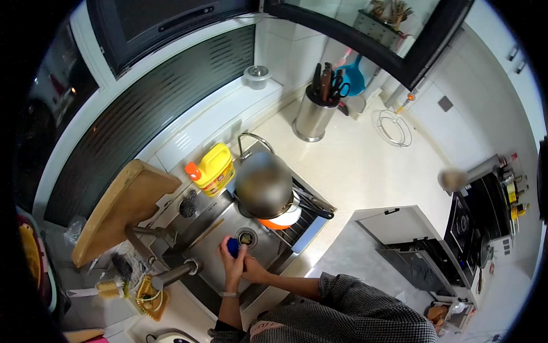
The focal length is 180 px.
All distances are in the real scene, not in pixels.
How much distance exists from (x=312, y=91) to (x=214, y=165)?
0.424 metres

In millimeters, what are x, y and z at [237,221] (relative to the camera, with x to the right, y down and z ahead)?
(-224, 196, 814)

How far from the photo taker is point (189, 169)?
1.355 feet

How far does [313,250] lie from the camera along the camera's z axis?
621 mm

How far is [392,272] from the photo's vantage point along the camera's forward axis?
1402 mm

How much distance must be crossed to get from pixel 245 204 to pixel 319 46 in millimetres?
800

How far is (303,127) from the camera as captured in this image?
0.765 meters

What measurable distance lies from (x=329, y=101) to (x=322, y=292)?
24.00 inches

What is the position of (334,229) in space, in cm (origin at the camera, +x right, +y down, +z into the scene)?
(20.2, 19.4, 66.0)

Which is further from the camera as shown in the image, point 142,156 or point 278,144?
point 278,144

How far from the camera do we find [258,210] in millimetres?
628

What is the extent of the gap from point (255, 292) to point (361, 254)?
4.017 ft

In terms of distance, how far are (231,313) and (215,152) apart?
44.4 cm

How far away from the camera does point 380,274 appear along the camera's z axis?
1.394 m

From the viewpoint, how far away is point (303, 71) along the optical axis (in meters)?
0.752

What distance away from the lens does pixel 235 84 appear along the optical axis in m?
0.637

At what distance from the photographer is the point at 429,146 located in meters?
0.869

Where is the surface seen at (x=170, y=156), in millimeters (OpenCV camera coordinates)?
(-1465, -316, 1911)

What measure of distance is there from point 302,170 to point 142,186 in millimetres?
621
